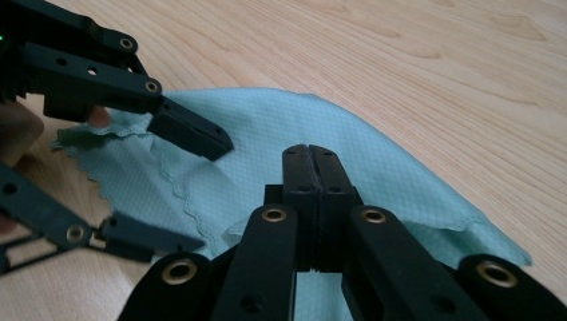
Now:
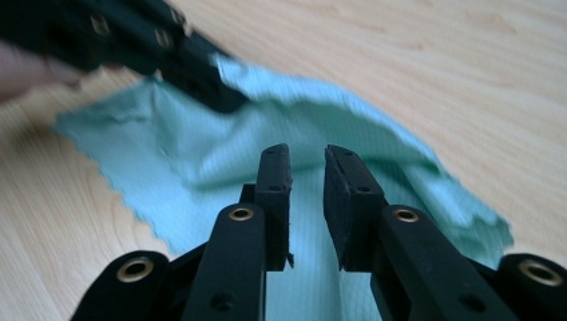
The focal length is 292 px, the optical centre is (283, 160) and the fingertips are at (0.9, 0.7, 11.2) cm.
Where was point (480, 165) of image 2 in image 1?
[495, 194]
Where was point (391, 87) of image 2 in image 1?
[403, 102]
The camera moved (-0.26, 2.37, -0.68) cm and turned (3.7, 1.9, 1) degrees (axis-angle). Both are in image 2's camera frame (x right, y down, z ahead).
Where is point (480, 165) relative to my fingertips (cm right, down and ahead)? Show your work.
In image 1: (495, 194)
Lens distortion: small
With the camera's turn undone = (495, 194) rotated by (-3.7, -1.9, -1) degrees = (483, 209)
Shift in y = 209 - 165 = 44 px
Pixels from centre = 209 - 160 = 49 px
Depth = (focal length × move down - pixels from centre × move ahead) / shift = (292 × 2.37 - 49 × (-0.68)) / 44 = (692.04 - (-33.32)) / 44 = 725.36 / 44 = 16.5 cm
Right of the camera ≈ 11.3 cm
Down from the camera ≈ 0.3 cm
Offset = (right, down, depth) - fingertips = (11.3, 0.3, 16.5) - (0.9, 0.7, 11.2) = (10.4, -0.4, 5.3) cm
If I closed now, would that point be between the fingertips? no
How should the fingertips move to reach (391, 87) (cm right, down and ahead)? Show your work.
In image 1: (403, 102)
Lens distortion: small
With the camera's turn undone = (403, 102) rotated by (-3.7, -1.9, -1) degrees = (390, 120)
Shift in y = 120 - 87 = 33 px
Pixels from centre = 120 - 160 = -40 px
Depth = (focal length × move down - pixels from centre × move ahead) / shift = (292 × 2.37 - (-40) × (-0.68)) / 33 = (692.04 - 27.2) / 33 = 664.84 / 33 = 20.1 cm
Right of the camera = (x - centre x) × depth / focal length = (391 - 283) × 20.1 / 292 = 7.4 cm
Down from the camera = (y - centre y) × depth / focal length = (87 - 160) × 20.1 / 292 = -5.0 cm
Offset = (right, down, depth) - fingertips = (7.4, -5.0, 20.1) - (0.9, 0.7, 11.2) = (6.5, -5.7, 8.9) cm
If I closed now, would that point be between the fingertips? no
